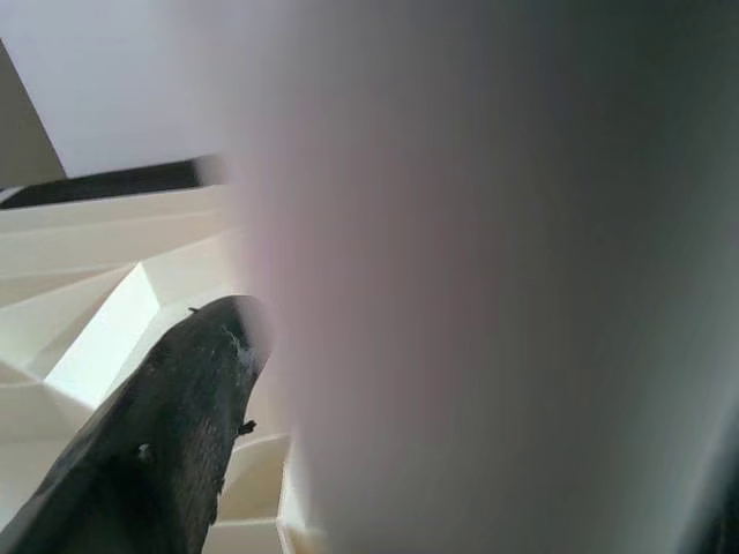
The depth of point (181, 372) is 69 millimetres.
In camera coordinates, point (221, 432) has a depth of 76 millimetres.
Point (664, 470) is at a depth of 80 millimetres.
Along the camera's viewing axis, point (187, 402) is 65 millimetres out.
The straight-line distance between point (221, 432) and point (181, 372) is 14 millimetres.
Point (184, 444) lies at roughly 63 millimetres from the camera.
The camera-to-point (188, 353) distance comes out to 74 millimetres.
